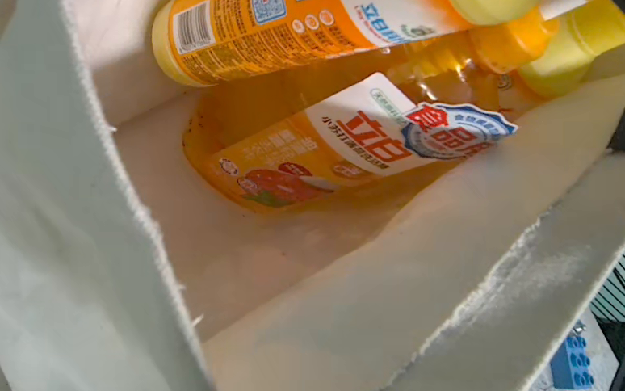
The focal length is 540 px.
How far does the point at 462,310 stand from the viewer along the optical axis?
0.201 meters

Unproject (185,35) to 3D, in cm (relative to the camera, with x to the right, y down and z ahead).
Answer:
(-6.4, -7.4, 25.5)

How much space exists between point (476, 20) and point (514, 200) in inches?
3.42

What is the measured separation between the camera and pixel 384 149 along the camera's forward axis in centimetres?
27.9

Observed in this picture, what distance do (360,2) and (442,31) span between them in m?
0.030

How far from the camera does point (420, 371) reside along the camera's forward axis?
180 millimetres

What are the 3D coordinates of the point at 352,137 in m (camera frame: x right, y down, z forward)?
(0.018, -0.028, 0.278)

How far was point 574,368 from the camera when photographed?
605 millimetres

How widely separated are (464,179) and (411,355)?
4.04 inches

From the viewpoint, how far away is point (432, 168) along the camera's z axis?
0.294m

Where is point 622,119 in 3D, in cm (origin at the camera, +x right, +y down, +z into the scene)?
(14.5, -3.6, 28.9)

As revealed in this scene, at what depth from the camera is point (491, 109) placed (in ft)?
0.855

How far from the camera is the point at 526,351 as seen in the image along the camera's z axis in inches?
7.60

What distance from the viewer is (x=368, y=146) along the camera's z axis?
28.0 centimetres

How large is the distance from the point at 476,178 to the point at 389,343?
103 millimetres

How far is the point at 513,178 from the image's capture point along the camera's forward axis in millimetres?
261
